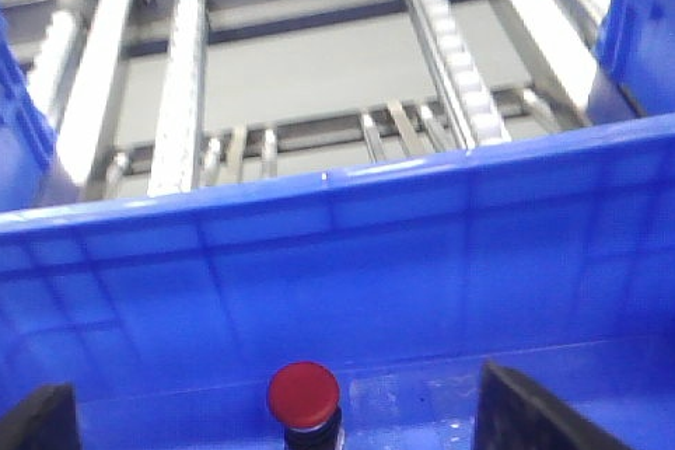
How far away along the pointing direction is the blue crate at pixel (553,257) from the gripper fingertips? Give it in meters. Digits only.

0.259

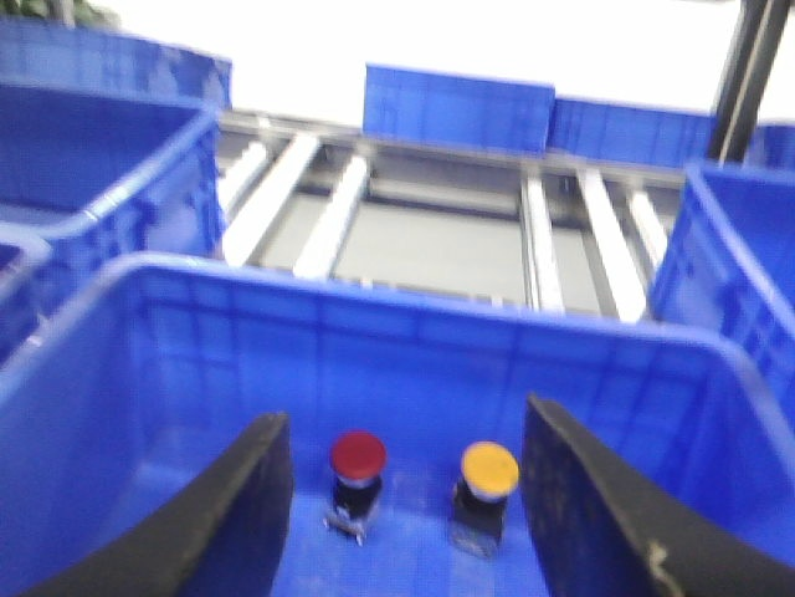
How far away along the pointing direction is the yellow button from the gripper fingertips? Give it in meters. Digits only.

0.248

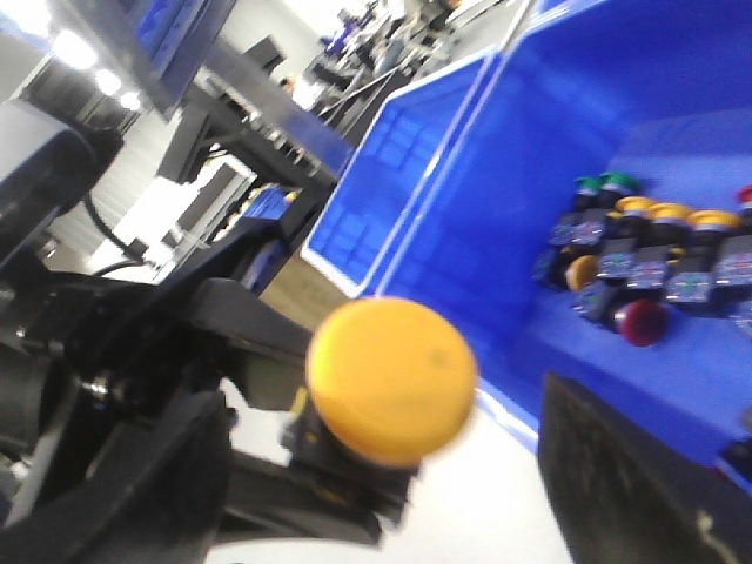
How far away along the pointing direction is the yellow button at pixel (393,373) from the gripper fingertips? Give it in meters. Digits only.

0.010

